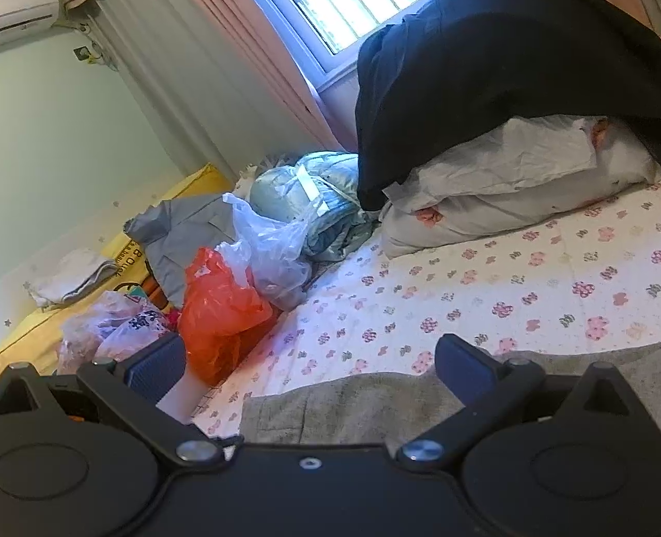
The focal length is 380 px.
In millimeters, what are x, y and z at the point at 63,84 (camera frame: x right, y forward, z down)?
(-1313, 1402, -897)

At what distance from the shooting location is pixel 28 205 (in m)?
1.20

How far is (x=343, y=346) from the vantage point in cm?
63.8

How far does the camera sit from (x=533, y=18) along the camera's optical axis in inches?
17.52

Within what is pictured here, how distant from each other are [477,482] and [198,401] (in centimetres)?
79.7

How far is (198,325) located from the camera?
2.372 feet

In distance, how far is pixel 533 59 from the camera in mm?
448

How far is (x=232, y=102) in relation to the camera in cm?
153.5

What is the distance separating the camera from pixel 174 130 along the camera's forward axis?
5.698ft

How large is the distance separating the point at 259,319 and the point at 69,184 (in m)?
1.25

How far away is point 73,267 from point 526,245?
1370 mm

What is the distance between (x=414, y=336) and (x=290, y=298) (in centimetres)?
41.2

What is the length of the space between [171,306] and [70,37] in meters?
1.62

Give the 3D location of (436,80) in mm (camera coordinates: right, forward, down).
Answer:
(178, 566, -307)

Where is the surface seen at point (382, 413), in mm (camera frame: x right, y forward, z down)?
(59, 409, 163)

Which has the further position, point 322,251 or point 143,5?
point 143,5

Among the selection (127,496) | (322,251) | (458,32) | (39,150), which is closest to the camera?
(127,496)

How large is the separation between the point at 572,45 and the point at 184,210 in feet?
4.42

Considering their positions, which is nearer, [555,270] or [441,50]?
[555,270]

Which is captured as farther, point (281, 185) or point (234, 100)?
point (234, 100)

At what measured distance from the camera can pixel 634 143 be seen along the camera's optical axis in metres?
0.41

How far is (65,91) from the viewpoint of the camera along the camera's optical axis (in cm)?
140.9

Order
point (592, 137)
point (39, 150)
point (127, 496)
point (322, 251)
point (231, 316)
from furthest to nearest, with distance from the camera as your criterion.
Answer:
point (39, 150), point (322, 251), point (231, 316), point (592, 137), point (127, 496)
